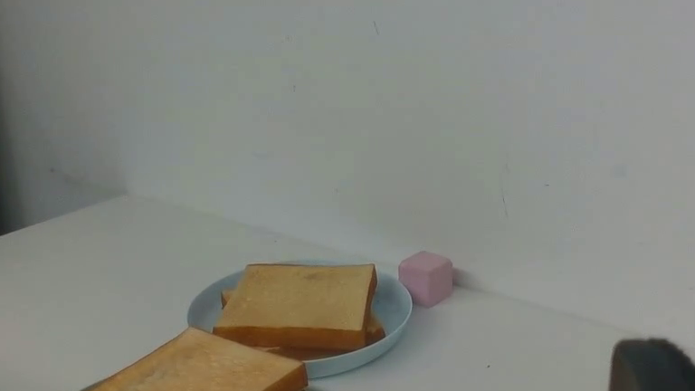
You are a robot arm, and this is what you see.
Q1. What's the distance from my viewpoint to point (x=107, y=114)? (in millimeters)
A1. 1018 millimetres

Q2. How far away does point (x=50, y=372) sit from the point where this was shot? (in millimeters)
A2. 643 millimetres

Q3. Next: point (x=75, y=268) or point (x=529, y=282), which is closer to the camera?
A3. point (x=529, y=282)

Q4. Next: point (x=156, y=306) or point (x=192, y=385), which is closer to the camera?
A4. point (x=192, y=385)

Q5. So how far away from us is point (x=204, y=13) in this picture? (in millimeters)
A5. 852 millimetres

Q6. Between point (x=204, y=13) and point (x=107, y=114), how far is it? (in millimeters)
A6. 239 millimetres

